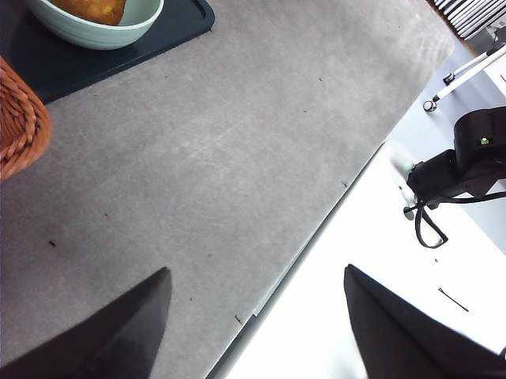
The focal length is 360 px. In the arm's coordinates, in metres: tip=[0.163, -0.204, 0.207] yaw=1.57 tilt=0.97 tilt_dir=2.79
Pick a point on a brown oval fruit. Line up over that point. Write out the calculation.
Brown oval fruit: pixel (106, 12)
Where the gripper would land: (149, 343)
Gap right in the image ~ -0.087 m
Gap up in the image ~ 0.253 m
Image right, in the arm's axes = (cos(yaw), sin(yaw)) = (cos(1.57), sin(1.57)) = (0.001, 1.000)
Image up, in the arm's axes = (-sin(yaw), cos(yaw)) = (-1.000, 0.001)
Move = gap right * image right + gap up * image up = -0.087 * (0.001, 1.000) + 0.253 * (-1.000, 0.001) = (-0.253, -0.087) m
Target = tip + move = (0.163, -0.204) + (-0.253, -0.087) = (-0.090, -0.291) m
Distance to move = sqrt((-0.253)**2 + (-0.087)**2) = 0.268 m
Lined up to begin with (within 0.02 m)? 0.268 >= 0.02, so no
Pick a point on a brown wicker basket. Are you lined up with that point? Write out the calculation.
Brown wicker basket: pixel (25, 121)
Where the gripper would land: (149, 343)
Gap right in the image ~ -0.109 m
Gap up in the image ~ 0.115 m
Image right, in the arm's axes = (cos(yaw), sin(yaw)) = (cos(1.57), sin(1.57)) = (0.001, 1.000)
Image up, in the arm's axes = (-sin(yaw), cos(yaw)) = (-1.000, 0.001)
Move = gap right * image right + gap up * image up = -0.109 * (0.001, 1.000) + 0.115 * (-1.000, 0.001) = (-0.115, -0.109) m
Target = tip + move = (0.163, -0.204) + (-0.115, -0.109) = (0.048, -0.313) m
Distance to move = sqrt((-0.115)**2 + (-0.109)**2) = 0.158 m
Lined up (within 0.02 m)? 0.158 >= 0.02, so no
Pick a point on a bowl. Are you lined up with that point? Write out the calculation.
Bowl: pixel (84, 33)
Where the gripper would land: (149, 343)
Gap right in the image ~ -0.097 m
Gap up in the image ~ 0.225 m
Image right, in the arm's axes = (cos(yaw), sin(yaw)) = (cos(1.57), sin(1.57)) = (0.001, 1.000)
Image up, in the arm's axes = (-sin(yaw), cos(yaw)) = (-1.000, 0.001)
Move = gap right * image right + gap up * image up = -0.097 * (0.001, 1.000) + 0.225 * (-1.000, 0.001) = (-0.225, -0.097) m
Target = tip + move = (0.163, -0.204) + (-0.225, -0.097) = (-0.062, -0.301) m
Distance to move = sqrt((-0.225)**2 + (-0.097)**2) = 0.245 m
Lined up (within 0.02 m)? 0.245 >= 0.02, so no
